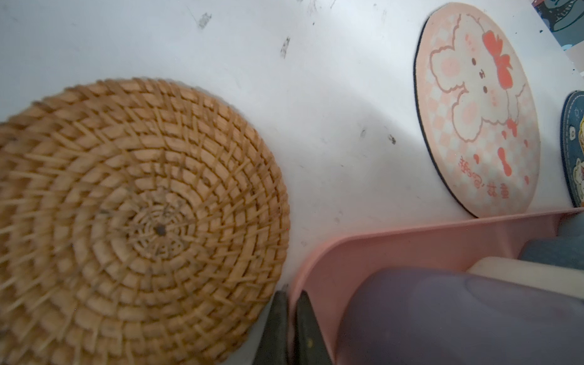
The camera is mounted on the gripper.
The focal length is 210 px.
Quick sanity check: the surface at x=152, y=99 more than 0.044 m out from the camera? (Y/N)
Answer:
Y
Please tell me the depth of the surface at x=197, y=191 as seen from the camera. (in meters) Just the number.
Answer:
0.085
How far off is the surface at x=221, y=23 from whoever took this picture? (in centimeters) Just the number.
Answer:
9.7
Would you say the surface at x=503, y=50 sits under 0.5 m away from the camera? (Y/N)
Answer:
Y
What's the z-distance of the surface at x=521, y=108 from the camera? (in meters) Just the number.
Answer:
0.208
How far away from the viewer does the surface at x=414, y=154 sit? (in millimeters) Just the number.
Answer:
144
